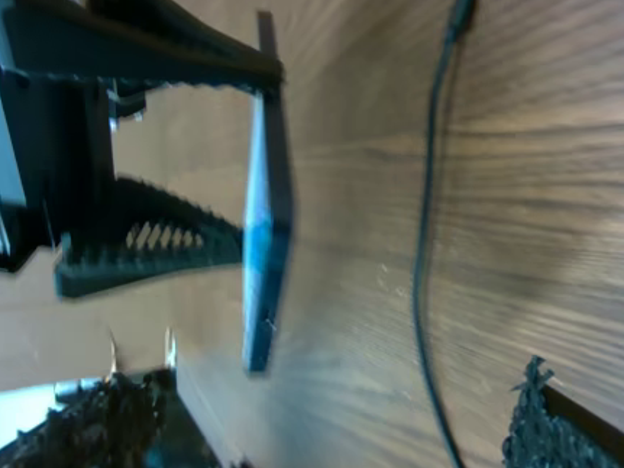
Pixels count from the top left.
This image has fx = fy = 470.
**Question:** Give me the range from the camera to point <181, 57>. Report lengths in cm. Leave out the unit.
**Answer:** 14

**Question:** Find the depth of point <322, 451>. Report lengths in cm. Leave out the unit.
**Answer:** 40

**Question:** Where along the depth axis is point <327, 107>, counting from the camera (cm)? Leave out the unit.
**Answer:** 36

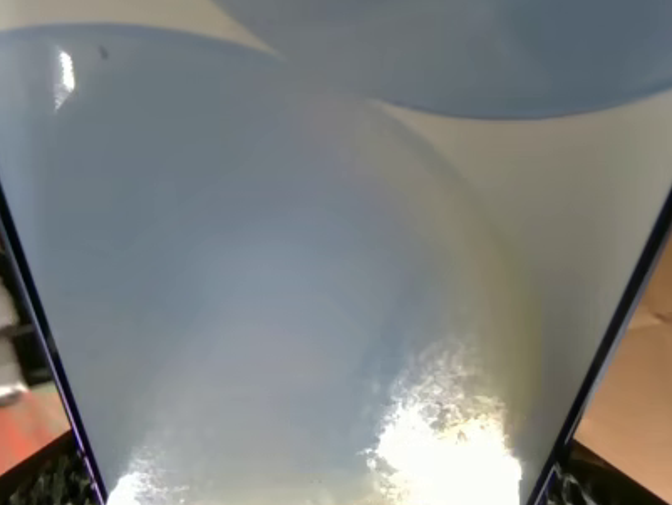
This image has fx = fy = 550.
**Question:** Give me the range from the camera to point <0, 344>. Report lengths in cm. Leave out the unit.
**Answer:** 47

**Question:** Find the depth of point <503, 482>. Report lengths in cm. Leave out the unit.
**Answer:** 8

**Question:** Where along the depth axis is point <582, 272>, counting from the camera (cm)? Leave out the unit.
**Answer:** 7

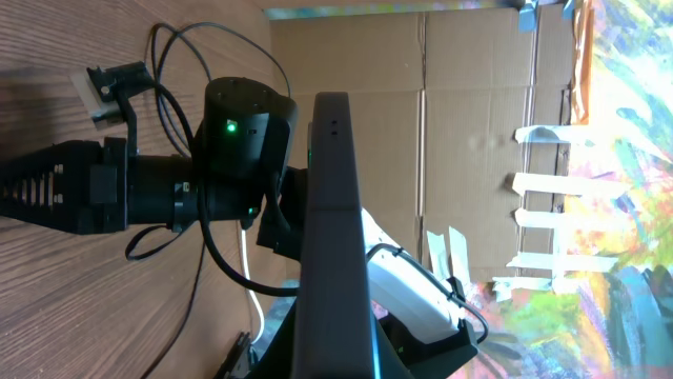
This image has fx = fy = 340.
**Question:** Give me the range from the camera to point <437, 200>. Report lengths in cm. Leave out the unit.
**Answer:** 105

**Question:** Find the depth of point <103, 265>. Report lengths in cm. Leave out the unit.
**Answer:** 36

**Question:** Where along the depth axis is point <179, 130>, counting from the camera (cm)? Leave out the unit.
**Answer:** 50

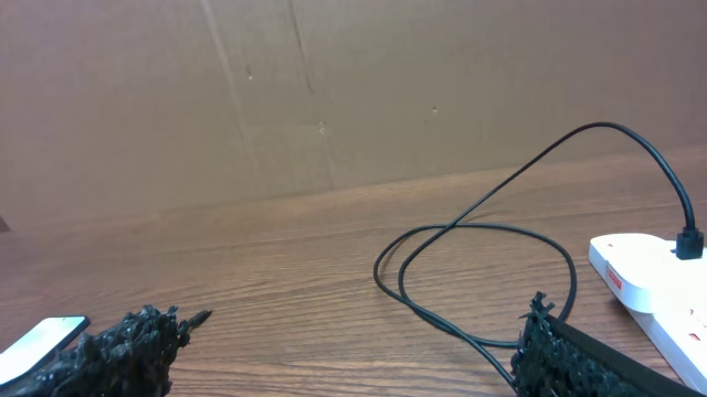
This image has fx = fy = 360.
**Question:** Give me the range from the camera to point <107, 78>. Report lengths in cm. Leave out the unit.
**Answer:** 65

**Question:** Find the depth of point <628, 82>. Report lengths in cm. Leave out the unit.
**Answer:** 51

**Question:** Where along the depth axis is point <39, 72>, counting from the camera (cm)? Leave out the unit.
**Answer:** 66

